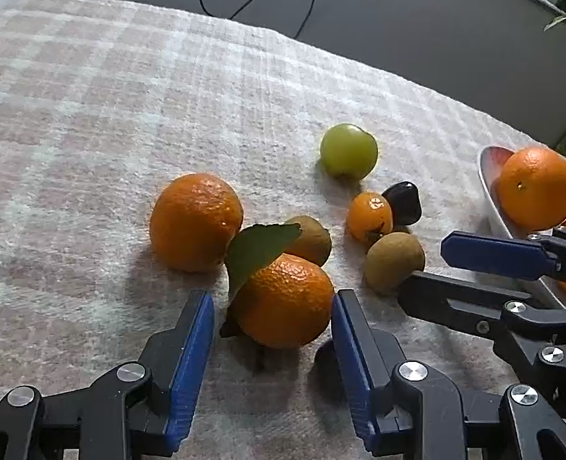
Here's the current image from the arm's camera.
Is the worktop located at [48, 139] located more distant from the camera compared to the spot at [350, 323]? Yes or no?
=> yes
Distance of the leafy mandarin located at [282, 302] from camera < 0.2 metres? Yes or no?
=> yes
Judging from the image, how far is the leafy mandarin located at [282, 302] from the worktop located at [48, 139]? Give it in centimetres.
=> 14.2
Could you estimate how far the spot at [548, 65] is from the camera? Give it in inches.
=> 25.8
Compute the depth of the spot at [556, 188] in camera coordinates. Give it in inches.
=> 8.7
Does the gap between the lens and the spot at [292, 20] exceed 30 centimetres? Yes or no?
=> yes
